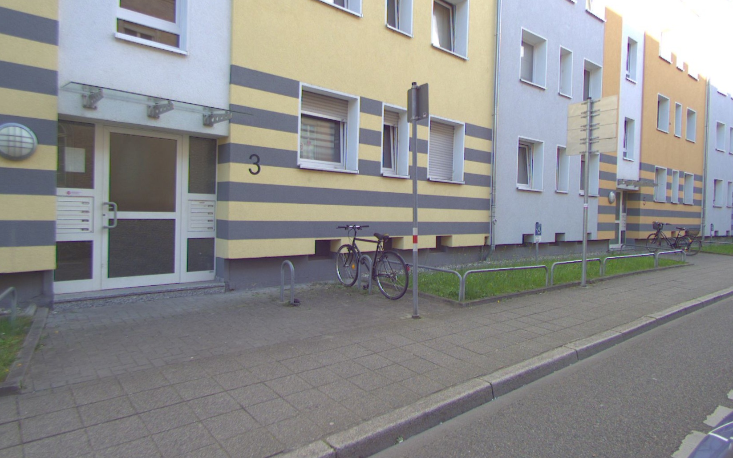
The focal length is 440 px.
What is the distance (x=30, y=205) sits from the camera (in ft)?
16.4

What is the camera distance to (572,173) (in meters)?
13.2

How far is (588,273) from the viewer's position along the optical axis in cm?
854

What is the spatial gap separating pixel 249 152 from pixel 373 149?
8.27 feet

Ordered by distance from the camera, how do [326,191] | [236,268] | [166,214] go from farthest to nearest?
[326,191] → [236,268] → [166,214]

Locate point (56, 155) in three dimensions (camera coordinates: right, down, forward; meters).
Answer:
(-3.60, -0.83, 5.12)

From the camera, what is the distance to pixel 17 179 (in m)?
4.88

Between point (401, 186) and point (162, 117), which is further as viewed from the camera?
point (401, 186)

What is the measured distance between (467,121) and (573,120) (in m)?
2.28

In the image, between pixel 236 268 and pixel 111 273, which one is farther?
pixel 236 268

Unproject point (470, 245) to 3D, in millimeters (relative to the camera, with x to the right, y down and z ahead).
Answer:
(2518, 387, 10708)

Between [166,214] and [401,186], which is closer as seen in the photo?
[166,214]

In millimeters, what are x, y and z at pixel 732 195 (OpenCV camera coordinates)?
(19456, -1735, 23375)

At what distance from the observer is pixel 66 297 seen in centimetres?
532

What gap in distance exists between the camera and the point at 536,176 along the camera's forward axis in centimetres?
1254

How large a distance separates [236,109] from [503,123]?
7126mm

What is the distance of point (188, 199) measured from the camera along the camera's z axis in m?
6.56

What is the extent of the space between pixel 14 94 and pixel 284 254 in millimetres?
4015

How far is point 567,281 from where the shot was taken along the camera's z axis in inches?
329

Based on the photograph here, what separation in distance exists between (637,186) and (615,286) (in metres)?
9.87

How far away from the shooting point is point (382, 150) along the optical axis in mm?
8989

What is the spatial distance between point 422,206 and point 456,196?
118 cm

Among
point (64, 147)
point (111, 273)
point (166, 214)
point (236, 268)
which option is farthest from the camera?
point (236, 268)
